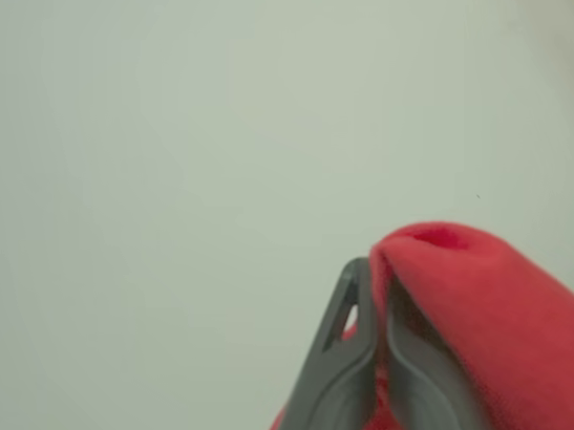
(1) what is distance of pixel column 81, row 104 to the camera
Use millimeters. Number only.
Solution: 711
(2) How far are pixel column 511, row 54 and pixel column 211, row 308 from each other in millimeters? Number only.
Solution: 867
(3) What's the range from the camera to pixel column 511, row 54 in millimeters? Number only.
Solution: 1084
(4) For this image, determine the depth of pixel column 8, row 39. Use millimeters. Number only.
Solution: 703
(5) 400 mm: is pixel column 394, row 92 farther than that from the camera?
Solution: yep
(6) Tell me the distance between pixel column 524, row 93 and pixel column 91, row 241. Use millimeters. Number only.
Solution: 906
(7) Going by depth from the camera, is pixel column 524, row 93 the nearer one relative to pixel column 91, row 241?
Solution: nope
